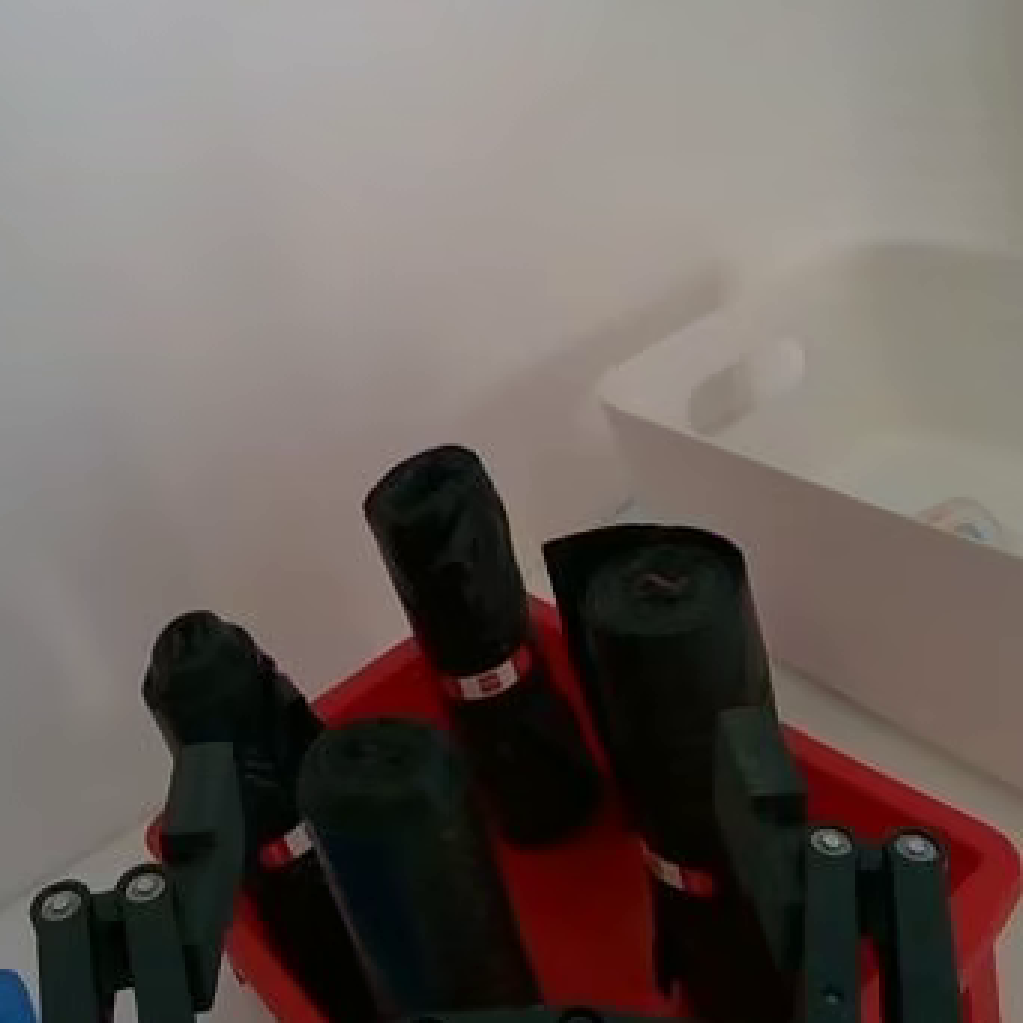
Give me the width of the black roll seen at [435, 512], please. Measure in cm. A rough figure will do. 4 cm
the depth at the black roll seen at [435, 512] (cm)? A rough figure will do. 39 cm
